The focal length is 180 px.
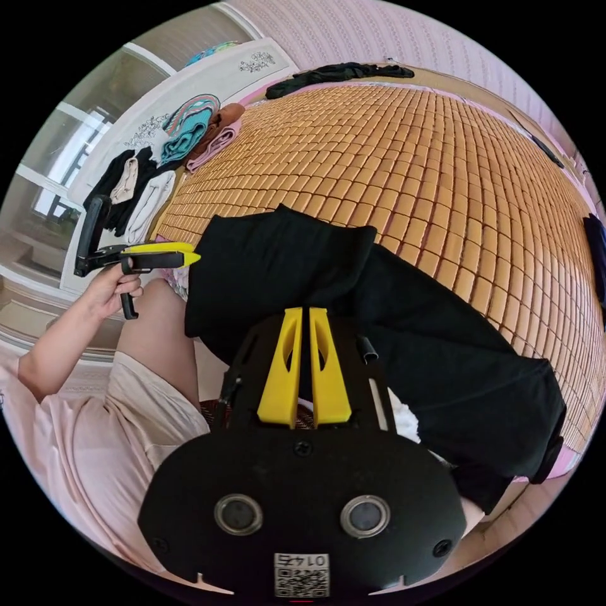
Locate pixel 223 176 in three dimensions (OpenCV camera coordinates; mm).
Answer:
(-214, -347, 360)

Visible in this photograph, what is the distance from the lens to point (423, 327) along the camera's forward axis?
15.1cm

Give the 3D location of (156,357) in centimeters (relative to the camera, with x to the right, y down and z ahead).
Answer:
(-30.4, 10.0, 27.9)

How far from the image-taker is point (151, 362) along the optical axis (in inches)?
10.51

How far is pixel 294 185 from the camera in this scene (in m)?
0.26

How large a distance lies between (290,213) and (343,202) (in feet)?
0.25

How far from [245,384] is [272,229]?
217 millimetres

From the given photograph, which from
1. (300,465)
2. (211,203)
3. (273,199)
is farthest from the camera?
(211,203)

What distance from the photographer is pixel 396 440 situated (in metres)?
0.04

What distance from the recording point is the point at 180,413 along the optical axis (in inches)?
9.86

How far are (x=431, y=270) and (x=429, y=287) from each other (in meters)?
0.02

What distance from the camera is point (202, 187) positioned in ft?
1.28

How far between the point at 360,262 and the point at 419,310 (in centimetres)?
7.8

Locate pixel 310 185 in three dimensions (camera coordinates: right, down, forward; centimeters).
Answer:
(0.9, -19.6, 24.4)

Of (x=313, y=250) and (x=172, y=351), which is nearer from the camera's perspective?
(x=313, y=250)

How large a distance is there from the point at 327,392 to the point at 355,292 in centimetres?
13.2

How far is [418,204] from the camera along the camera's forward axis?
0.18 metres

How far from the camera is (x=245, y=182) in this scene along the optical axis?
0.31 meters

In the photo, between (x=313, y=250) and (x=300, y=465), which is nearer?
(x=300, y=465)

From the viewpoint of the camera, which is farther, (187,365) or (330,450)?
(187,365)

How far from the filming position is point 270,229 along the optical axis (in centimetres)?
23.1

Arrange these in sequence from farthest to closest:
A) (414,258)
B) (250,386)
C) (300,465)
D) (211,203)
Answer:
(211,203) > (414,258) > (250,386) > (300,465)

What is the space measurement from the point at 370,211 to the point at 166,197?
71.0 cm
